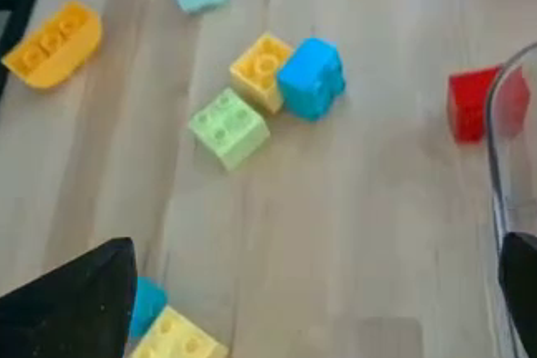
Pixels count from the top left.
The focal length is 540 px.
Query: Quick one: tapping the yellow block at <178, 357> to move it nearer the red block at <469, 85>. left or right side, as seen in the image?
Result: Left.
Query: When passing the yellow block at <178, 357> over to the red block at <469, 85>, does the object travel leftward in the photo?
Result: No.
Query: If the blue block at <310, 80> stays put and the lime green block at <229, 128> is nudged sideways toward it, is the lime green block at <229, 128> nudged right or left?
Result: Right.
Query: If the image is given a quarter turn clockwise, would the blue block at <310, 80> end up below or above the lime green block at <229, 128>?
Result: Below.
